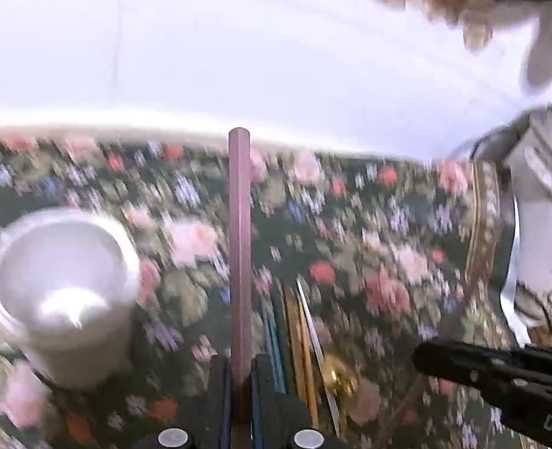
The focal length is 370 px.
The 3D distance between pixel (103,164) and pixel (466,100) comes to 18.2 in.
Measured from the camera, pixel (466,100) is 17.3 in away.
The scene depth at the white cup at (64,295) is 8.6 in.
From where the picture was taken, pixel (507,325) is about 16.6 in away.
Along the camera's viewing axis, pixel (103,164) is 14.4 in out.
Ranking pixel (393,292) and pixel (65,444) by depth, the farther comes out as pixel (393,292).
